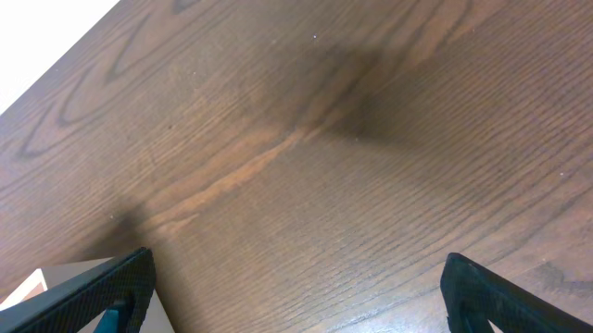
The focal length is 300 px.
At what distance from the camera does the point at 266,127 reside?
310 millimetres

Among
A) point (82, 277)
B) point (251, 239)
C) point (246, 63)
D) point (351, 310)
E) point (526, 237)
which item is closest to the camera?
point (82, 277)

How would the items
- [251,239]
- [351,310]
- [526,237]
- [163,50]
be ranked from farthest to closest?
1. [163,50]
2. [251,239]
3. [351,310]
4. [526,237]

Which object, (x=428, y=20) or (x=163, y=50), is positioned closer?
(x=428, y=20)

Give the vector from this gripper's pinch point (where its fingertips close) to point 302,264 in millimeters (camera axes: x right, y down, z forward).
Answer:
(8, 55, 178)

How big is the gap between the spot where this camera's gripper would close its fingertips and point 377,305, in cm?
18.4

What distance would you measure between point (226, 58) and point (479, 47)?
0.25 m

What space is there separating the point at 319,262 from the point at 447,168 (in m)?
0.13

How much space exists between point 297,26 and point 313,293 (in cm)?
26.6

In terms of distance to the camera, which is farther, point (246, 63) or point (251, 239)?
point (246, 63)

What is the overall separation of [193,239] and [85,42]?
0.35 meters

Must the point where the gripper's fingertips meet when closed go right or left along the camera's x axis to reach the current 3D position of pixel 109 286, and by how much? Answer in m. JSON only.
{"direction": "left", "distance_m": 0.047}

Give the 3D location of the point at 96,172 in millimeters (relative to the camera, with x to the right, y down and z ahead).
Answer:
(-256, 10, 388)

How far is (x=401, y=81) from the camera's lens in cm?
26.8

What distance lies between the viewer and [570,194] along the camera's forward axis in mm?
212

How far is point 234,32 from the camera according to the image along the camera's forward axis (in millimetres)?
345

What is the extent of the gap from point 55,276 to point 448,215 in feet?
1.08

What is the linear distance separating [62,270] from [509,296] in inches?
12.66

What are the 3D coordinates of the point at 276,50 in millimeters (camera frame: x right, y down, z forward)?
(-18, -123, 321)

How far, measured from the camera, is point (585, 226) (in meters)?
0.21

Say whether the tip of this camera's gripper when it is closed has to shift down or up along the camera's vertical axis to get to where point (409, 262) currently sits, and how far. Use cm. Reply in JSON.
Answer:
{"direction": "down", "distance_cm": 4.4}

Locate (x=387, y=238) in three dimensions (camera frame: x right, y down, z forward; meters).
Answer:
(0.079, 0.061, 0.251)

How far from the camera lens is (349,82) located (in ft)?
0.94

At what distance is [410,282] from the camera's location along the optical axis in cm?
23.9

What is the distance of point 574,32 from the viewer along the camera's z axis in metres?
0.23

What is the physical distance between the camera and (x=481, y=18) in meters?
0.25

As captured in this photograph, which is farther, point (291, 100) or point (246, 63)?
point (246, 63)
